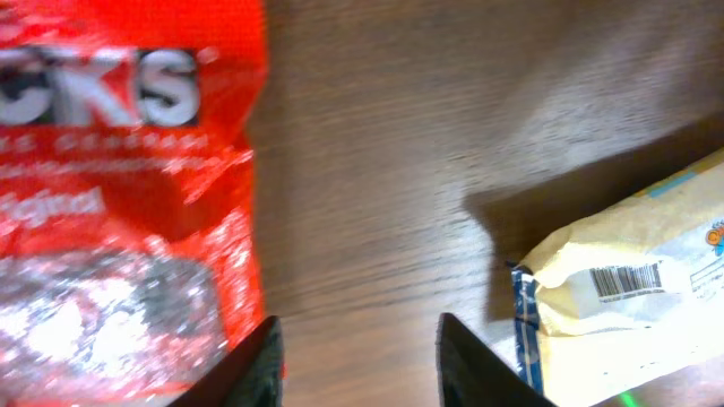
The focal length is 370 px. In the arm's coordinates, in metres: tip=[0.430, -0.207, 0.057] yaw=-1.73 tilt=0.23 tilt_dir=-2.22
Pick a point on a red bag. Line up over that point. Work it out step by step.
Red bag: at (131, 74)
Spot straight below the gripper: (329, 204)
Gap right in the image ≈ -0.051 m
Gap up in the image ≈ 0.057 m
Image right, in the arm's axes = (cos(yaw), sin(yaw)) = (cos(-1.73), sin(-1.73)) = (-0.159, -0.987)
Image up, in the arm's axes = (-sin(yaw), cos(yaw)) = (0.987, -0.159)
Move = gap right · image right + gap up · image up = -0.051 · (-0.159, -0.987) + 0.057 · (0.987, -0.159) = (0.064, 0.041) m
New position = tip + move = (0.430, -0.207) + (0.064, 0.041) = (0.494, -0.166) m
Length of the move = √(0.064² + 0.041²) = 0.076 m
Already lined up (within 0.02 m)? 0.076 ≥ 0.02, so no
